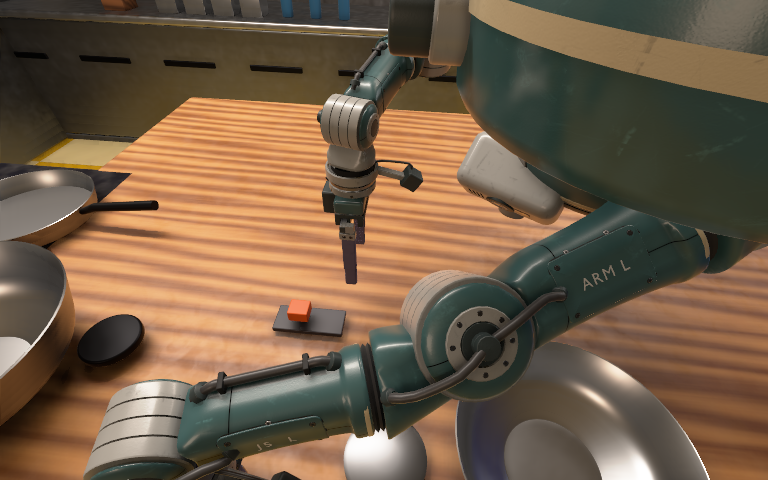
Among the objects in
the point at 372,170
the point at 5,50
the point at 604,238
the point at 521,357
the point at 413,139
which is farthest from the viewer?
the point at 5,50

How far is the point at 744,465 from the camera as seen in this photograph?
48.6 cm

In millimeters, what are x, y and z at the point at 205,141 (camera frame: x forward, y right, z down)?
(1112, -555, -306)

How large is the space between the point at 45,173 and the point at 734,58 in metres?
1.24

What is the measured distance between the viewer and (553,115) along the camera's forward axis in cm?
13.2

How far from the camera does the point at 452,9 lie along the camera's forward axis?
16.3 centimetres

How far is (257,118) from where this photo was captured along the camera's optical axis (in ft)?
4.07

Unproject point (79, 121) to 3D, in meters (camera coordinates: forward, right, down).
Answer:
(2.810, -2.394, -0.932)

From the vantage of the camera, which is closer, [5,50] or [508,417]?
[508,417]

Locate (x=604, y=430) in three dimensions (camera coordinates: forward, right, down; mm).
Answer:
(495, 305, 264)

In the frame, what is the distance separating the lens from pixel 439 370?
0.728 feet

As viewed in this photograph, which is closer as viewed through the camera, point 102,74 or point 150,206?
point 150,206

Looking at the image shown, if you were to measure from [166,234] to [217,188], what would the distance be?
18.8 centimetres

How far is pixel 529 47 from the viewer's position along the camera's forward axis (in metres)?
0.13

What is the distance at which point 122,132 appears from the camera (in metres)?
2.84

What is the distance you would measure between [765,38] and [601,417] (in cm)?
55.4

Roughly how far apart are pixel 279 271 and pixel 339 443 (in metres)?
0.35

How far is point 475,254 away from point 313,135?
68.4 cm

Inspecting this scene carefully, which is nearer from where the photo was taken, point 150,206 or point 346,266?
point 346,266

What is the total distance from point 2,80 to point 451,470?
141.22 inches

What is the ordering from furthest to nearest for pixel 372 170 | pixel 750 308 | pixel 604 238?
pixel 750 308 > pixel 372 170 > pixel 604 238

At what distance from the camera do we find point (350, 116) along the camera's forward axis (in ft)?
1.31

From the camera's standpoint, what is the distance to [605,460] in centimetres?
47.5
